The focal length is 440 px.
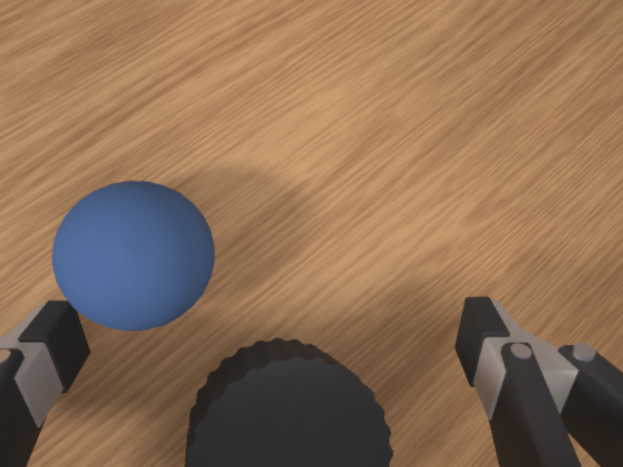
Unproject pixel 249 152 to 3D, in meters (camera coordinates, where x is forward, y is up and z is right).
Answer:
(0.149, 0.027, -0.021)

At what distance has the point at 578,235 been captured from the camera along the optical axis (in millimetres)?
179

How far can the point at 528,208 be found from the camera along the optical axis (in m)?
0.174

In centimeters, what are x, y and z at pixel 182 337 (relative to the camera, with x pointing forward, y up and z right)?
(14.1, -3.3, -4.1)

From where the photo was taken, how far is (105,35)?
140 mm

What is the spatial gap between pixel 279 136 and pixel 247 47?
0.032 m

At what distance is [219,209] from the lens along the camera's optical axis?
0.478 feet

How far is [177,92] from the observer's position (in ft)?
0.474

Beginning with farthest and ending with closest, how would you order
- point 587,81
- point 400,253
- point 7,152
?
1. point 587,81
2. point 400,253
3. point 7,152

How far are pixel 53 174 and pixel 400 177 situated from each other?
113 mm

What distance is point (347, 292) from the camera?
15.4cm

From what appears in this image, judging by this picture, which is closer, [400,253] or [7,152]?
[7,152]

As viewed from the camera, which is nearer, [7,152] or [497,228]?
[7,152]

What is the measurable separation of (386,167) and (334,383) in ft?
0.259

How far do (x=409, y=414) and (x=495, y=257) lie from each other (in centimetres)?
6.7

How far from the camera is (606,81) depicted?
188 mm

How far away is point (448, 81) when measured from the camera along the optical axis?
0.169 m
